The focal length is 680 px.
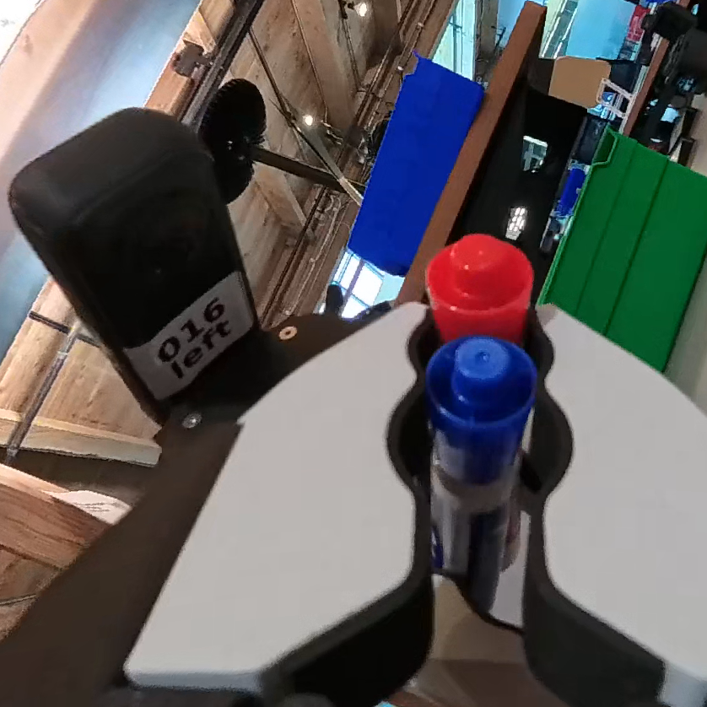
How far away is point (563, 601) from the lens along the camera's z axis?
2.70 inches

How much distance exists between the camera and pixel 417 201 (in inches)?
36.52

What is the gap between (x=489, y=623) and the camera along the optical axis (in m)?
0.143

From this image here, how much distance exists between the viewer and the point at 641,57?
2.665 m

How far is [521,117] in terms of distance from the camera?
3.071 ft

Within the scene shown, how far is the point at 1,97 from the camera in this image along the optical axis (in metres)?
2.766

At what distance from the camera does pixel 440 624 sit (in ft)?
0.484

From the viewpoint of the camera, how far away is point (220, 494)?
0.088 metres
